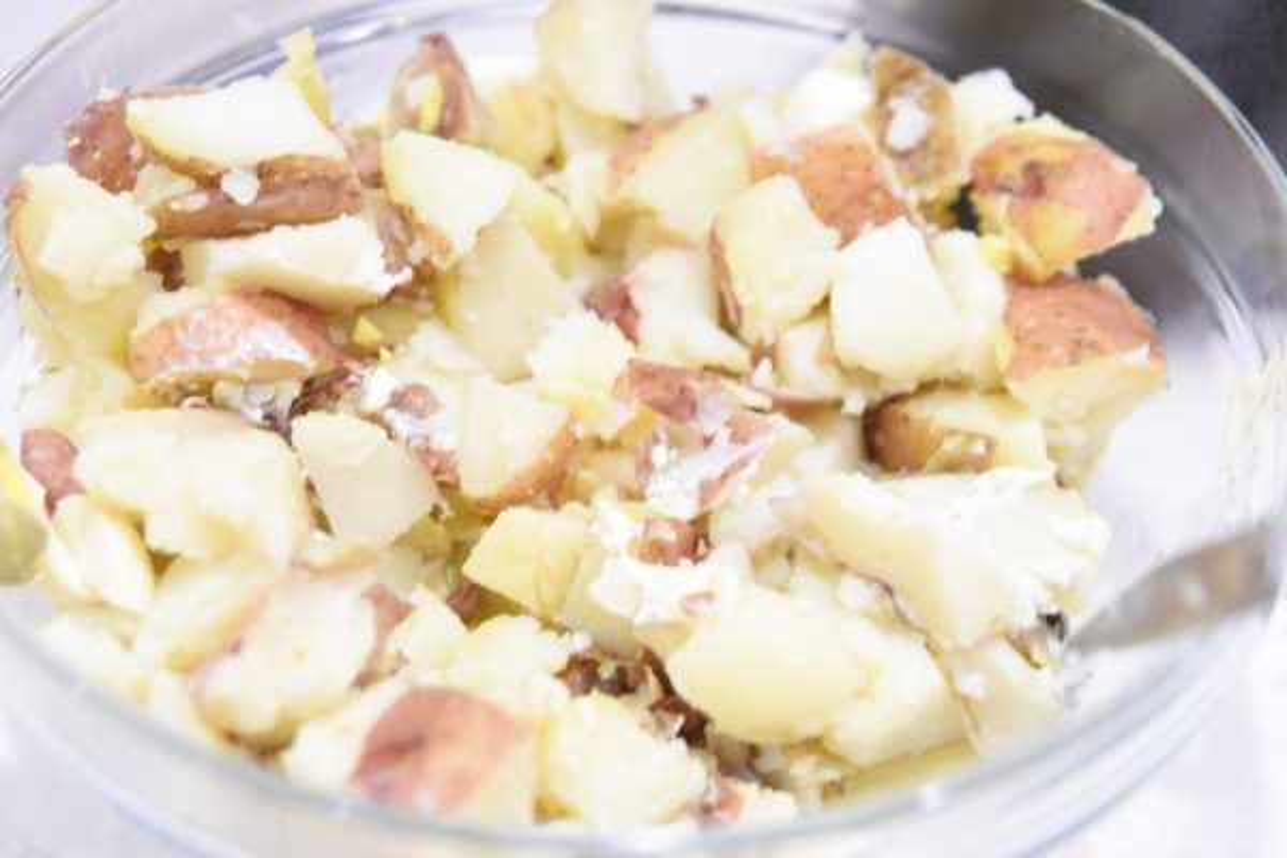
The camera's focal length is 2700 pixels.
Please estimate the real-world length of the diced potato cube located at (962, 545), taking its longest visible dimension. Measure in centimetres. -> 4.7 centimetres
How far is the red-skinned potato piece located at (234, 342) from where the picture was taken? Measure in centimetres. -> 44.2 centimetres
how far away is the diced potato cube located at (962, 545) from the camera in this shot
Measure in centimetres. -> 42.7 centimetres
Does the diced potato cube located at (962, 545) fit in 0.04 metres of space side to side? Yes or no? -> yes
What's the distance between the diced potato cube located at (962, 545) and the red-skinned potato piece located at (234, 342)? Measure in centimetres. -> 12.3 centimetres
